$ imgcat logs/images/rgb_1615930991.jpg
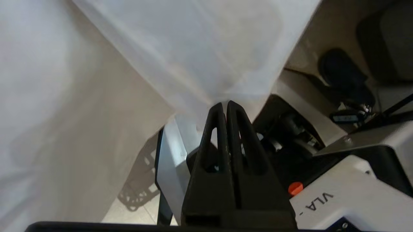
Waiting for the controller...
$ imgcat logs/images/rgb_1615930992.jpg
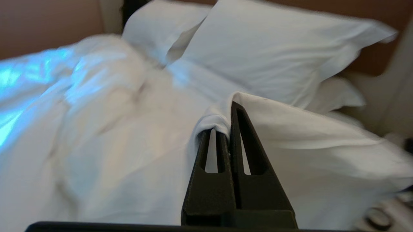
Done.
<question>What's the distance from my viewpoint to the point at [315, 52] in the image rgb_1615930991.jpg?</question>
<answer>About 70.6 cm</answer>
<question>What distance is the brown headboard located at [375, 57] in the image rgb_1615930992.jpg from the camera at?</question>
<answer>About 76.1 cm</answer>
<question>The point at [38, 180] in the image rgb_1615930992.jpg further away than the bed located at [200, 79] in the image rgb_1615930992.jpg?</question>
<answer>No</answer>
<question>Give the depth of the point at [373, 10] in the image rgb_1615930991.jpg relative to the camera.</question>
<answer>About 69.5 cm</answer>
